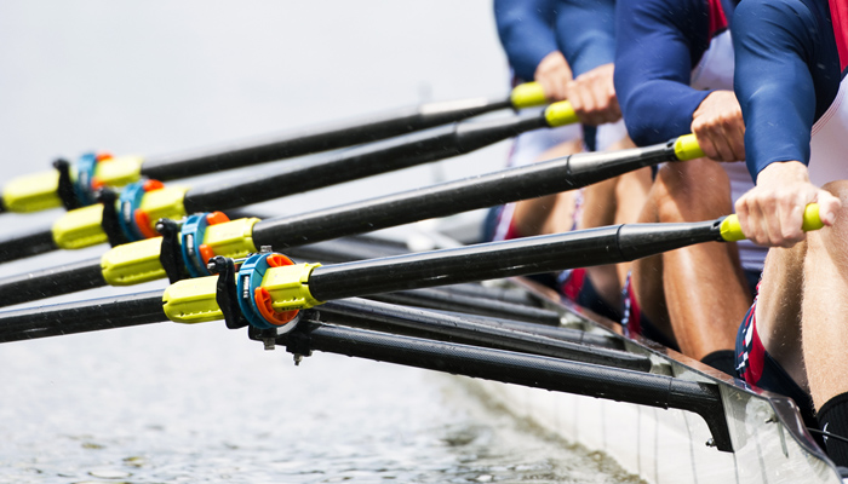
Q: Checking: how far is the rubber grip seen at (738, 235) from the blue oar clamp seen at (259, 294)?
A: approximately 2.1 feet
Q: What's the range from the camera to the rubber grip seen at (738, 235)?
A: approximately 5.4 feet
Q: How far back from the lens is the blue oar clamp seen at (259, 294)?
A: approximately 6.0 feet
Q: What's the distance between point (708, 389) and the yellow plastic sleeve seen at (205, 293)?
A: approximately 2.3 feet
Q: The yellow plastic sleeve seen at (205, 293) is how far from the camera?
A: approximately 6.2 feet
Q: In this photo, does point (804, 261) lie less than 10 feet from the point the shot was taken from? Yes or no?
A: yes
